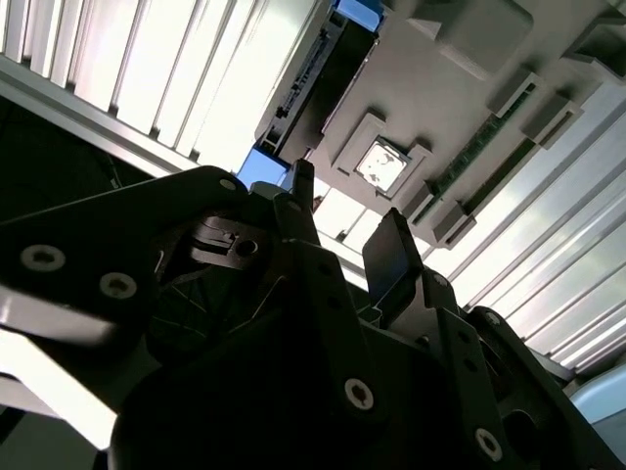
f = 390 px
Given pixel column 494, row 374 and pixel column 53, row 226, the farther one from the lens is pixel column 494, row 374.
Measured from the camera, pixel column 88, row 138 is 356 mm away.
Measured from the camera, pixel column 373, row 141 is 320 mm away.
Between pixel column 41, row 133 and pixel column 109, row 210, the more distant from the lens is pixel column 41, row 133.
